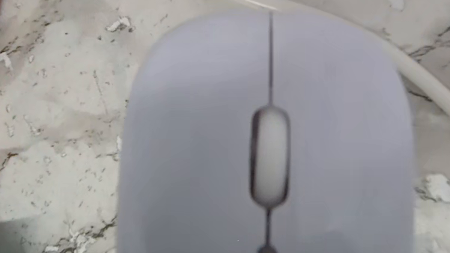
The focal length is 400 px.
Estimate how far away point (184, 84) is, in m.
0.073
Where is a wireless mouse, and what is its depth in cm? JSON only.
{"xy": [269, 157], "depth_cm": 6.9}
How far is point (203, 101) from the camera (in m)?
0.071
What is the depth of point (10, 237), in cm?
19.0
